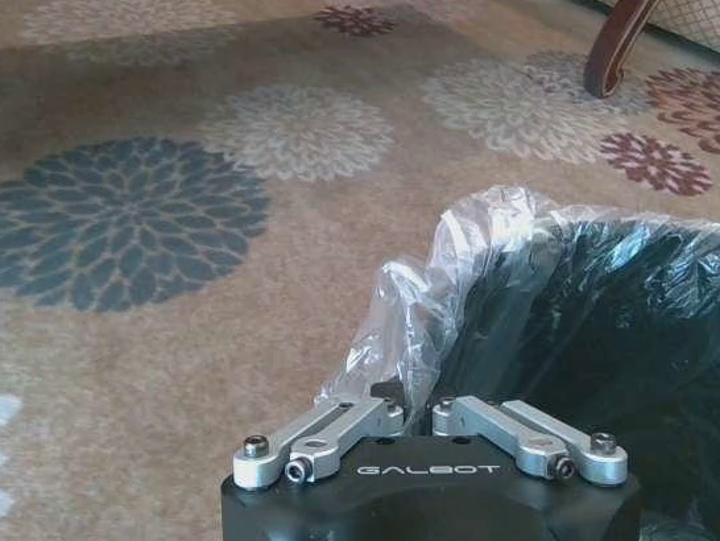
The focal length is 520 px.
The point at (172, 280) or the point at (34, 433): which one is nearer the camera?
Closer: the point at (34, 433)
Please tell me the depth of the point at (65, 504) as seen from the camera. (in mm)
458 mm or so.
The point at (198, 520) or the point at (205, 34): which one is farther away from the camera?
The point at (205, 34) is more distant.
Could you check if the point at (575, 351) is closer to the camera than 440 mm? Write 1 for yes and 0 for no.
1
What's the 3D distance the point at (172, 280) to the point at (205, 34)? (in mm)
Estimated: 777 mm.
What depth does the camera see the point at (534, 243) at? (in mm)
I'd say 228 mm.
